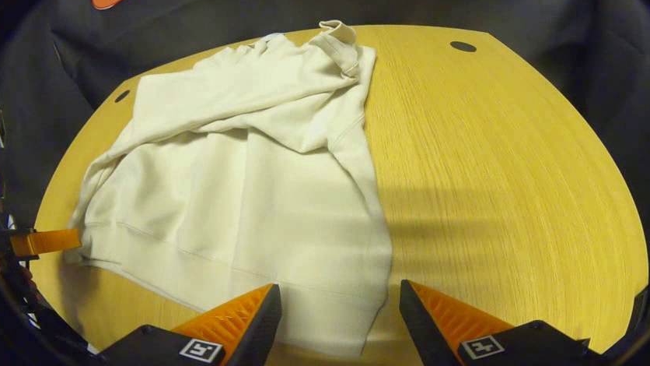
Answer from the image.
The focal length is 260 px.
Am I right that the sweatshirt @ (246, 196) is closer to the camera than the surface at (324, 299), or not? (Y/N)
N
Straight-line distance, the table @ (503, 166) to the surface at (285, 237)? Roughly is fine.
213 millimetres
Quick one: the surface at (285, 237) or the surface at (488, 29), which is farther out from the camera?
the surface at (488, 29)
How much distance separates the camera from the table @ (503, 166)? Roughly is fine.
195 millimetres
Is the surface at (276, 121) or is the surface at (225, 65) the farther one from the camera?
the surface at (225, 65)
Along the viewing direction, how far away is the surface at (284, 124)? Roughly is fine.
251 millimetres
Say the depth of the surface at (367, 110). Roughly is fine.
270 millimetres
